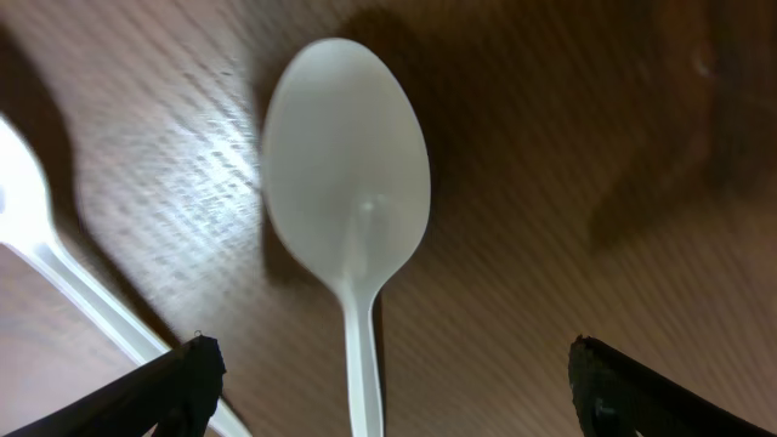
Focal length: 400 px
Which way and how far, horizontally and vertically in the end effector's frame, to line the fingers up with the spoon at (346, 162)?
left: 1.0 centimeters and up: 4.3 centimeters
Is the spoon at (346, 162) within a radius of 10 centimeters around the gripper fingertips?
yes
